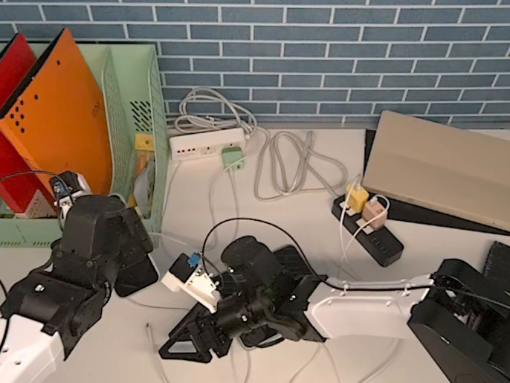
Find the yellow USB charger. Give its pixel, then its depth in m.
(356, 197), 1.024 m
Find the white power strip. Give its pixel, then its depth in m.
(201, 146), 1.149 m
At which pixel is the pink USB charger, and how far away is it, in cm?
(375, 212), 100.0 cm
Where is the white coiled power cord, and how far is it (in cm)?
(283, 160), 117.9 cm
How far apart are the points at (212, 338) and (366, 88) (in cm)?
67.4
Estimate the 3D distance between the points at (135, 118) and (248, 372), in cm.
55.2
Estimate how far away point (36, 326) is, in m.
0.52
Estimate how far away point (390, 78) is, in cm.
117.0
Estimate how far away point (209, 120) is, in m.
1.21
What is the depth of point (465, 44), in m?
1.10
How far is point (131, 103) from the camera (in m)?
1.10
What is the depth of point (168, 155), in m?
1.15
